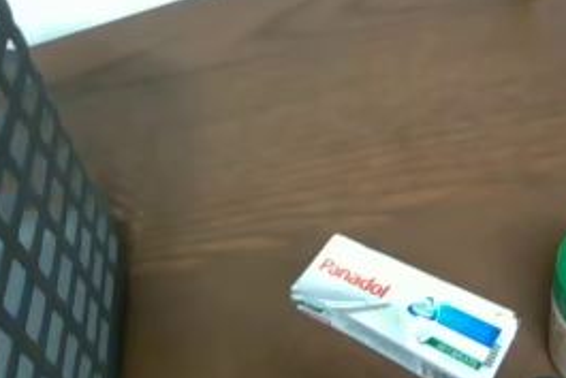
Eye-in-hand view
Panning which way, right or left, would be a mistake if you want the white Panadol box located at (x=404, y=310) centred in the shot?
[1] left
[2] right
Answer:
[1]
To slide the white Panadol box located at (x=404, y=310) toward the centre of the photo, which side of it should you push on, left or right?
[1] left
[2] right
Answer:
[2]
